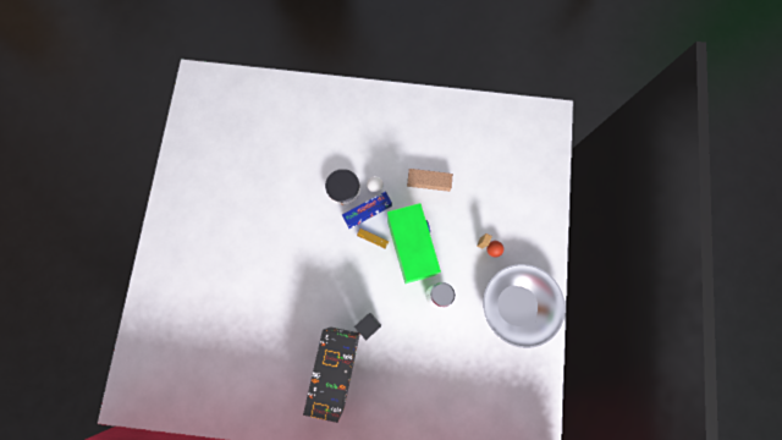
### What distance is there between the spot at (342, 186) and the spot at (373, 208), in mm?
about 94 mm

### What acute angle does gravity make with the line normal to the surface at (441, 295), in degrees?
about 0 degrees

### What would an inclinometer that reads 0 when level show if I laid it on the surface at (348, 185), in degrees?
about 0 degrees

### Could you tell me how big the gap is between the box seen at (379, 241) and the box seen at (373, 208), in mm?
about 12 mm

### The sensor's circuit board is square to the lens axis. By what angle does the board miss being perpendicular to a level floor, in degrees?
about 79 degrees

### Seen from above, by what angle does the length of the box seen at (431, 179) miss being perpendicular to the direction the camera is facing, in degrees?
about 7 degrees

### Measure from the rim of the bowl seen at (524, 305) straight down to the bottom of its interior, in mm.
about 52 mm

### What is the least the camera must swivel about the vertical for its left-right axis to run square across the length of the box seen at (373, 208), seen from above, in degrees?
about 61 degrees

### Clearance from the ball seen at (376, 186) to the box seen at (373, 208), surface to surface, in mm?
about 13 mm

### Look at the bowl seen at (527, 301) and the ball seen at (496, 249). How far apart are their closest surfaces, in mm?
about 35 mm

